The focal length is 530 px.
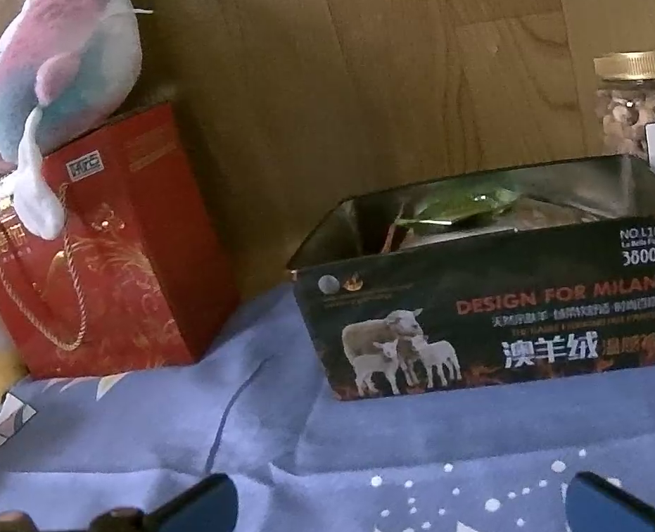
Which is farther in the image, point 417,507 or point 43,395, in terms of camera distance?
point 43,395

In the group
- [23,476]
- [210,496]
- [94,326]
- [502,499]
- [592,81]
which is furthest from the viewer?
[94,326]

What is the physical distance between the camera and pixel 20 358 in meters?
0.476

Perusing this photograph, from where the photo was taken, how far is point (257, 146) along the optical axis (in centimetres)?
46.0

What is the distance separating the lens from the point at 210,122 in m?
0.458

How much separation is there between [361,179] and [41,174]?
0.870 ft

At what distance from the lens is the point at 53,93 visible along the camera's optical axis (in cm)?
31.6

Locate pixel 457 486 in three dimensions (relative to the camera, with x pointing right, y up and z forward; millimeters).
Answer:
(56, -96, 209)

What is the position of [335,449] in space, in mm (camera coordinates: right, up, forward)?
(3, -94, 258)

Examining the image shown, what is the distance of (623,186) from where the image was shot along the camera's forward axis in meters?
0.307

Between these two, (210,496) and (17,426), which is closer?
(210,496)

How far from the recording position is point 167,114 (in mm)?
420

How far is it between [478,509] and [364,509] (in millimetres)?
52

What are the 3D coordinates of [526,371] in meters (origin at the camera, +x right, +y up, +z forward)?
(0.104, -0.054, 0.256)

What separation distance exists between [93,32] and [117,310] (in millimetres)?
219

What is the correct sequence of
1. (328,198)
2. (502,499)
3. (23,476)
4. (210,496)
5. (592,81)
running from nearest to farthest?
(210,496) → (502,499) → (23,476) → (592,81) → (328,198)

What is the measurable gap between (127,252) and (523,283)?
282 millimetres

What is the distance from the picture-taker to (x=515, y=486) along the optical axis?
197 mm

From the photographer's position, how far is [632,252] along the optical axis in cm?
21.4

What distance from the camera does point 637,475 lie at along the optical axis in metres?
0.175

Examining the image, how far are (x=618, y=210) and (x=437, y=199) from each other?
126 mm

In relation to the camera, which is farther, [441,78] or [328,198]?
[328,198]

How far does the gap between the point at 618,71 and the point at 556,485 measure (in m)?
0.281
